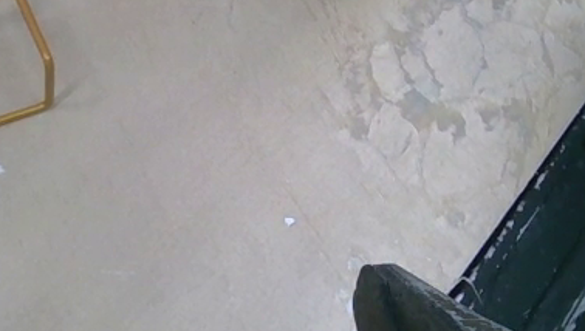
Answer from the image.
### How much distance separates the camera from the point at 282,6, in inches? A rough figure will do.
17 inches.

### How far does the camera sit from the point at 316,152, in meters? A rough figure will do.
0.41 meters.

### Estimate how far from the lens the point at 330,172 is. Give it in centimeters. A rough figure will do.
41 centimeters.

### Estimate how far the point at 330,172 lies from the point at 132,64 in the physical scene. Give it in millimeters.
136 millimeters.

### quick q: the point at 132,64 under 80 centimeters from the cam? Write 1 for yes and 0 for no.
1

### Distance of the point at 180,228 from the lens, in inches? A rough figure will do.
14 inches.

